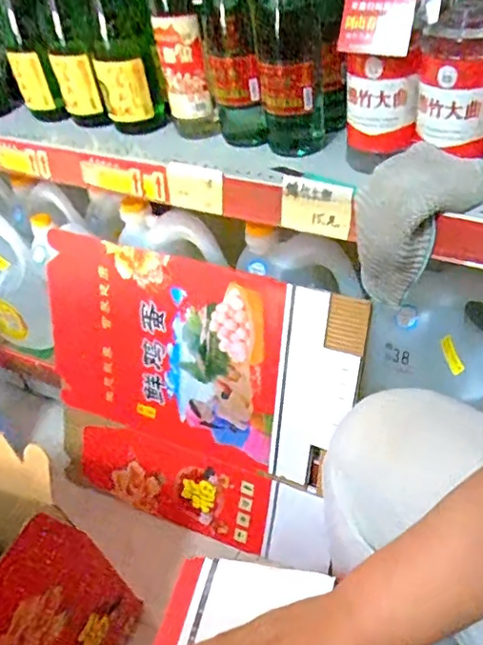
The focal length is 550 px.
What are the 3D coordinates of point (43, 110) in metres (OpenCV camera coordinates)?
(-0.276, -0.296, 0.844)

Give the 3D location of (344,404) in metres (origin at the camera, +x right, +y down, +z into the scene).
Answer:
(0.134, 0.107, 0.697)

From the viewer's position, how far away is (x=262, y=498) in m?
0.798

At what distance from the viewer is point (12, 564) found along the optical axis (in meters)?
0.586

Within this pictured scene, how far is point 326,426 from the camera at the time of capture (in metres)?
0.721

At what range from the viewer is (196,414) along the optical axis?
0.823m

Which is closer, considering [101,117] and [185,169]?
[185,169]

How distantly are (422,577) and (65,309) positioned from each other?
0.720 meters

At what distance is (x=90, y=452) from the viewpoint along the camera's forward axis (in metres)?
0.938

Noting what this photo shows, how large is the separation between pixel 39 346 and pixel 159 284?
0.388 meters

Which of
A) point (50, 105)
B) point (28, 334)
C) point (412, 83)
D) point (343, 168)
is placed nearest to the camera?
point (412, 83)

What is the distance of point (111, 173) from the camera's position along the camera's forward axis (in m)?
0.691

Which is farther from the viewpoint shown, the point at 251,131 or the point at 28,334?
the point at 28,334

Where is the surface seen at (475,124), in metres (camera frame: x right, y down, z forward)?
(0.227, -0.191, 0.524)

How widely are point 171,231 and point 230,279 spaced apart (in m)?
0.141

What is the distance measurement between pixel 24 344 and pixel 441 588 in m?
0.934

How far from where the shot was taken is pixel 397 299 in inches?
22.25

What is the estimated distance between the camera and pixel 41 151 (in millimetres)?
744

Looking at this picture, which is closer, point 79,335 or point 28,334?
point 79,335

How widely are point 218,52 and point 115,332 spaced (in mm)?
410

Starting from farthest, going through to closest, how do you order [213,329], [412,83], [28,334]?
1. [28,334]
2. [213,329]
3. [412,83]

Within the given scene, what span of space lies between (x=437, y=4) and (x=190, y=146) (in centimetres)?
34.4

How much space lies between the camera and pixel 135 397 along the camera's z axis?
86.9cm
